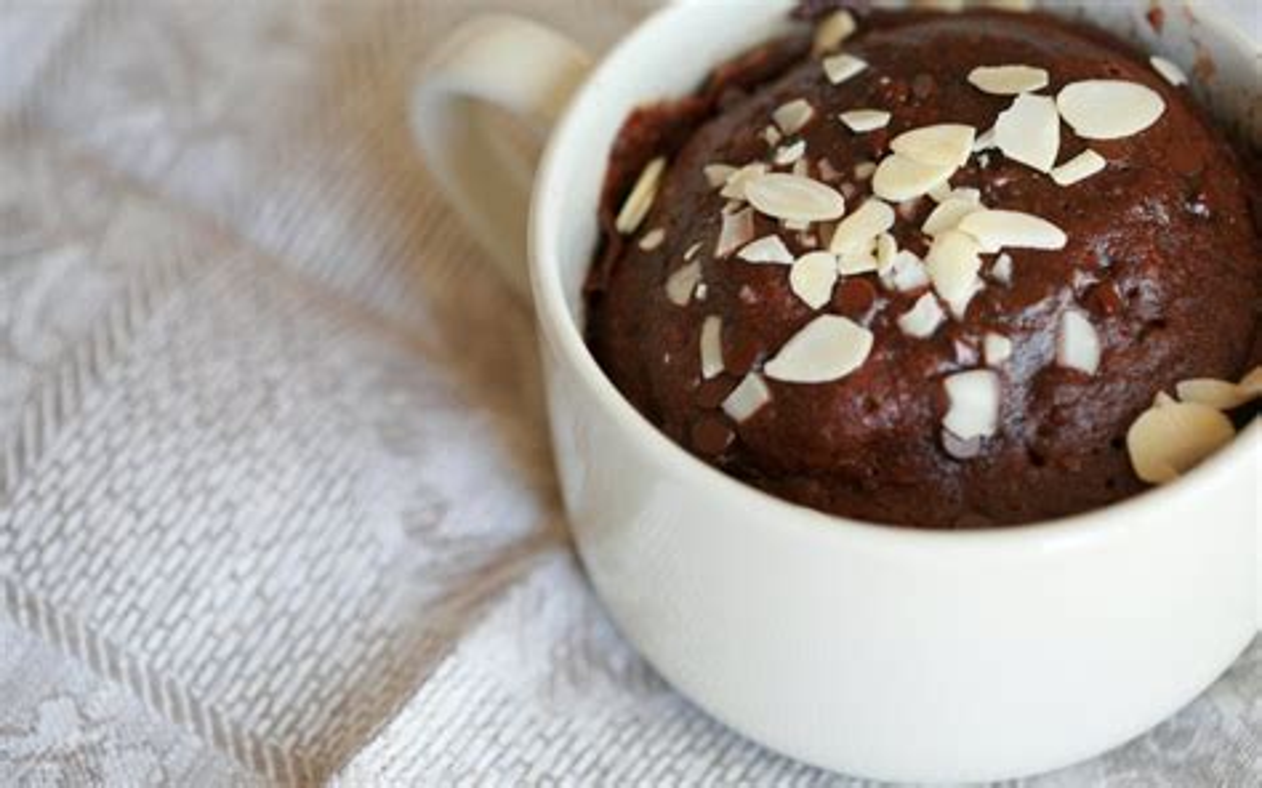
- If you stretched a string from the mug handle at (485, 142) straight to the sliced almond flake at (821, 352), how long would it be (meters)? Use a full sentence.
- Going straight from the mug handle at (485, 142) to the sliced almond flake at (821, 352) covers 0.10 meters.
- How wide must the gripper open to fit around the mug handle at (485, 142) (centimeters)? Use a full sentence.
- The width of the mug handle at (485, 142) is 2 centimeters.
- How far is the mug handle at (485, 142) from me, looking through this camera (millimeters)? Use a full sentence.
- Along the camera's viewing axis, the mug handle at (485, 142) is 429 millimeters out.
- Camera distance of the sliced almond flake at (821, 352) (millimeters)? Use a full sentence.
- The sliced almond flake at (821, 352) lies at roughly 347 millimeters from the camera.
